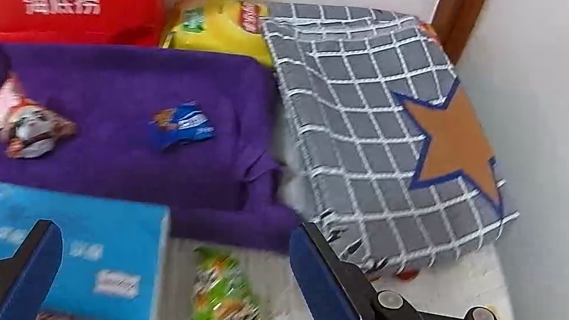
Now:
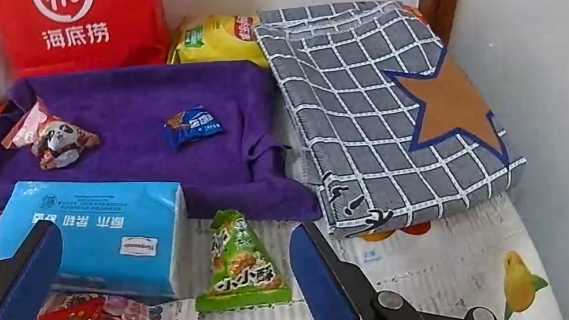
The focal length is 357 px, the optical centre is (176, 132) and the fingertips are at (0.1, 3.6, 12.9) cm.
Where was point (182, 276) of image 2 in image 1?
[161, 308]
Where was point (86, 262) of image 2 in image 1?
[58, 291]
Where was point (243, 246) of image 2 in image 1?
[232, 294]
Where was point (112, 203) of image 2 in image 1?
[89, 226]
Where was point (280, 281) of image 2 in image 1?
out of view
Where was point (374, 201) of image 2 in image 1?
[371, 247]
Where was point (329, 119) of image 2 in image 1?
[334, 145]
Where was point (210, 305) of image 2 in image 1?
out of view
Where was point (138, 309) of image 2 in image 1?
out of view
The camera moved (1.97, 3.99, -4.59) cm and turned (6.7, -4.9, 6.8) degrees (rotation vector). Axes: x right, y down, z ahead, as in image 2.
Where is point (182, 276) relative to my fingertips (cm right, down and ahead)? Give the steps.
In image 1: (161, 308)
Lens distortion: too large to triangulate
Estimated depth ≈ 26.7 cm
Right of the camera ≈ 0.5 cm
Down from the camera ≈ 11.4 cm
Offset = (right, down, depth) - fingertips = (0.5, 11.4, 26.7) - (0.1, 3.6, 12.9) = (0.4, 7.8, 13.8) cm
Between the fingers? no
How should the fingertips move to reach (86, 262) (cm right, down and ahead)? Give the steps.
In image 1: (58, 291)
Lens distortion: too large to triangulate
Estimated depth ≈ 23.8 cm
Right of the camera ≈ -6.4 cm
Down from the camera ≈ 9.3 cm
Offset = (right, down, depth) - fingertips = (-6.4, 9.3, 23.8) - (0.1, 3.6, 12.9) = (-6.5, 5.7, 10.9) cm
Between the fingers? no
